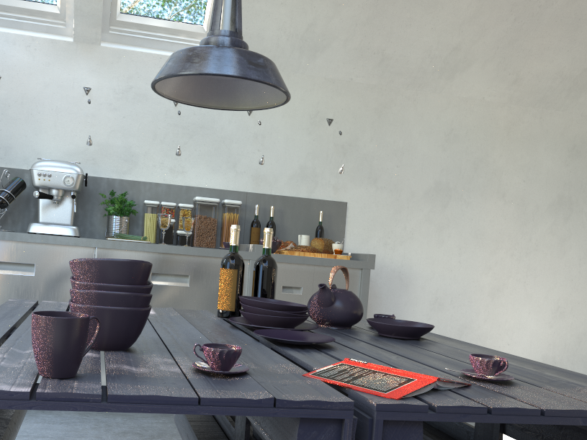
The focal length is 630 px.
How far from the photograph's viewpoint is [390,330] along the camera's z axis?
2.12m

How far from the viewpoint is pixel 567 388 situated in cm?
149

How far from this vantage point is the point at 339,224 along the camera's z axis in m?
4.76

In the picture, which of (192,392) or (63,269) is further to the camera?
(63,269)

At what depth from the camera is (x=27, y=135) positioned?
4.12 meters

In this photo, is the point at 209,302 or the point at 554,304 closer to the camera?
the point at 209,302

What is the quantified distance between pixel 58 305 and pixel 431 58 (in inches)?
138

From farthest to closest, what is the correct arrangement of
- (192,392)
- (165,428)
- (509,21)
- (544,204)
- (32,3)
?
(544,204)
(509,21)
(32,3)
(165,428)
(192,392)

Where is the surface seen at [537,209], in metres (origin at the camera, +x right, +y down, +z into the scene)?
(1.93, -0.07, 5.28)

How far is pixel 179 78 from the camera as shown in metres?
2.07

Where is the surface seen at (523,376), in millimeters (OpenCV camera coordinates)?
(567, 393, 1607)

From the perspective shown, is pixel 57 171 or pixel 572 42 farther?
pixel 572 42

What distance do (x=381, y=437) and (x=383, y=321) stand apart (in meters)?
1.21

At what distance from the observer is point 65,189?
3829 mm

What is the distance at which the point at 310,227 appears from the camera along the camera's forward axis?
4.69 meters

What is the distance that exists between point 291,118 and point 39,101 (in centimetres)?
176

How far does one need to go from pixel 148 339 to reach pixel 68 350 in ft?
1.85

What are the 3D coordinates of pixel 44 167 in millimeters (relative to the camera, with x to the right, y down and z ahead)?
(-1524, -328, 3786)

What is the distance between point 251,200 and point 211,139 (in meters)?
0.51

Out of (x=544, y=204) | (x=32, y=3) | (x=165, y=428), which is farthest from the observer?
(x=544, y=204)

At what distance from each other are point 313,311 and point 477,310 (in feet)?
10.3

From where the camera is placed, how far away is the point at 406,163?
495 centimetres

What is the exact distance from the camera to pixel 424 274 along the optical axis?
196 inches
